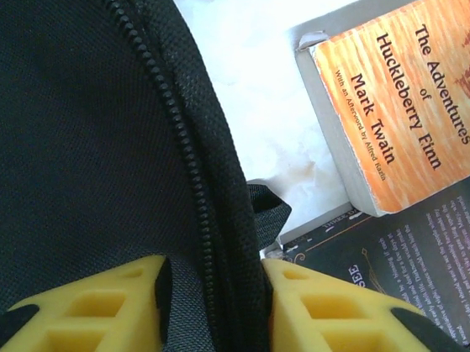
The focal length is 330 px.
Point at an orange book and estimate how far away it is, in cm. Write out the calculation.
Position in the image: (403, 75)
Edges: (386, 14), (459, 180)
Apparent size = sqrt((459 - 386)**2 + (180 - 14)**2) = 181 px
True size ~ 10.5 cm
Distance from the camera = focal length * true size / apparent size = 330 * 10.5 / 181 = 19.1 cm
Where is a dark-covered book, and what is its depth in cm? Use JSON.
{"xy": [421, 255], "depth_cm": 21.2}
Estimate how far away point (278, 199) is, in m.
0.202
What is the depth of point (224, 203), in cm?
7.5
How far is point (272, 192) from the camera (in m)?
0.203
